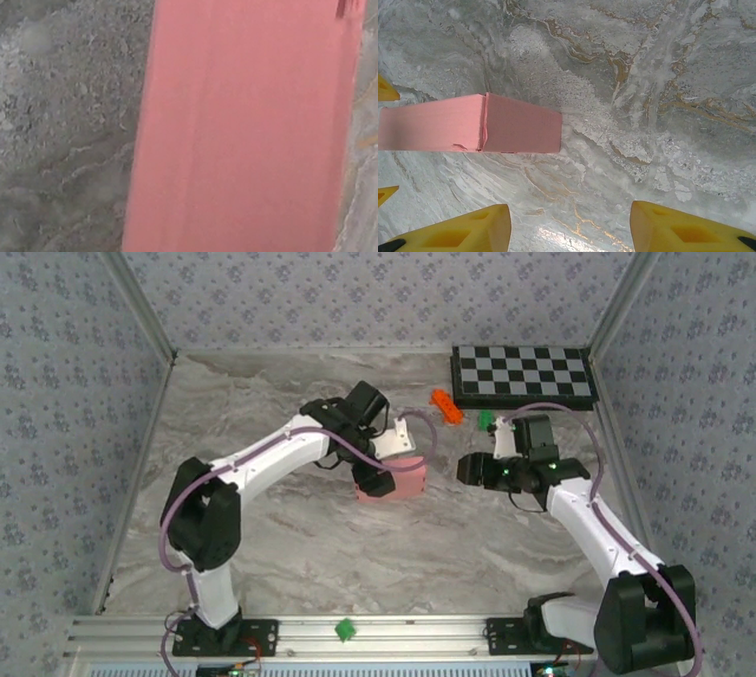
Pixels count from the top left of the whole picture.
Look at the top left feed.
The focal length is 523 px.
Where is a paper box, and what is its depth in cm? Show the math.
Position in the image: (242, 162)
Edge pixels: (133, 168), (339, 195)
Span in the image = sqrt((339 - 133)^2 + (195 - 168)^2) = 208 px
Actual span ≈ 3.9 cm
Distance = focal length * actual span / span in the image = 523 * 3.9 / 208 = 9.8 cm
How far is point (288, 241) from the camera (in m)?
0.099
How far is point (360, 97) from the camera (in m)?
0.201
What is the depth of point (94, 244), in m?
0.203
